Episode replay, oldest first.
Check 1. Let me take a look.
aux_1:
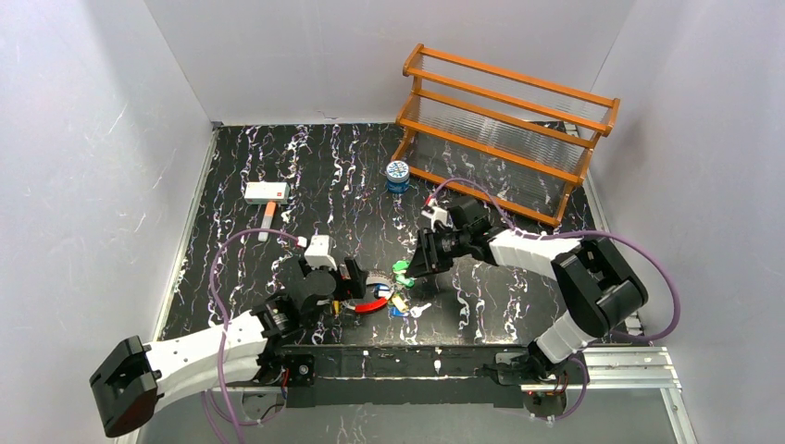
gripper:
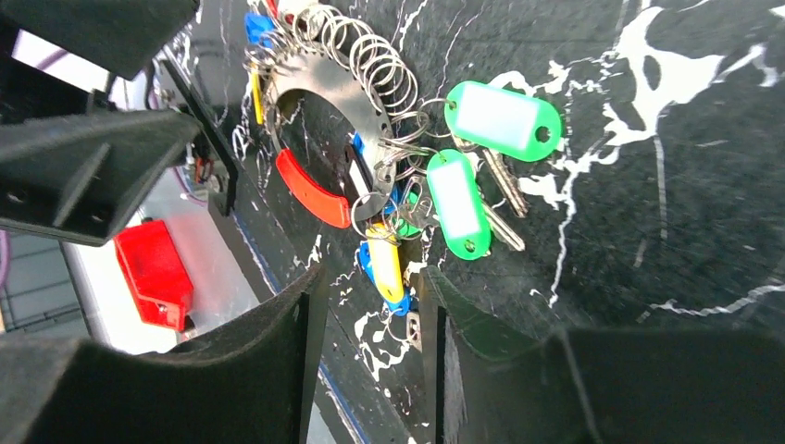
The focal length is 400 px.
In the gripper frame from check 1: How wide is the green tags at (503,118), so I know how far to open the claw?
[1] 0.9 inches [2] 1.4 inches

[1]

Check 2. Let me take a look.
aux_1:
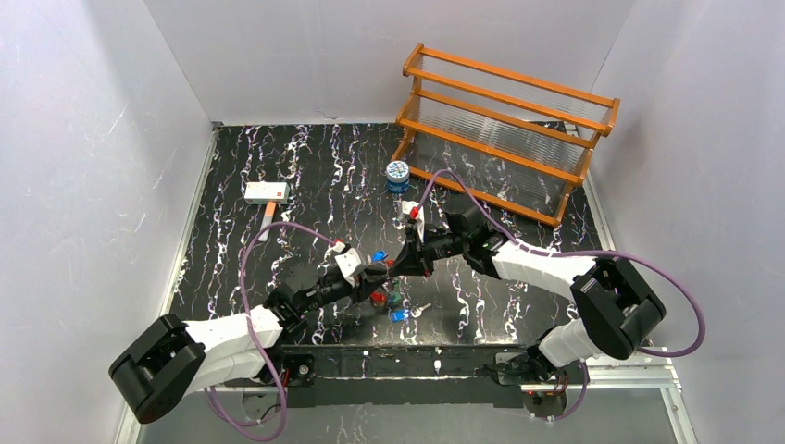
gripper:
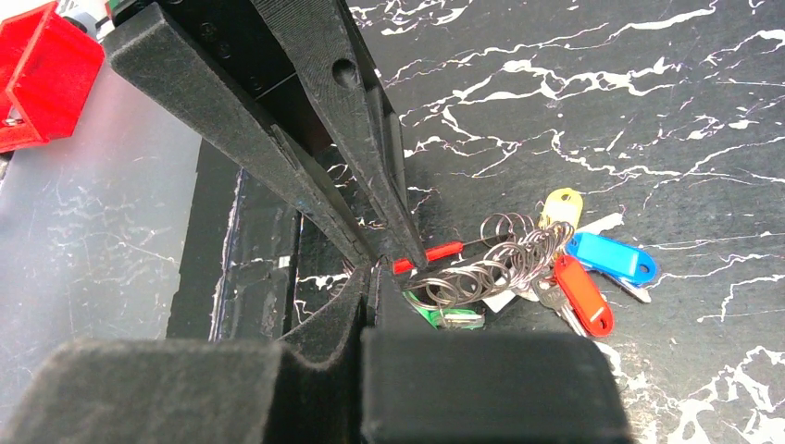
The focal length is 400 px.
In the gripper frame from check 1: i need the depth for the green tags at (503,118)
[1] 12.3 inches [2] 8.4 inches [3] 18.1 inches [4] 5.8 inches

[4]

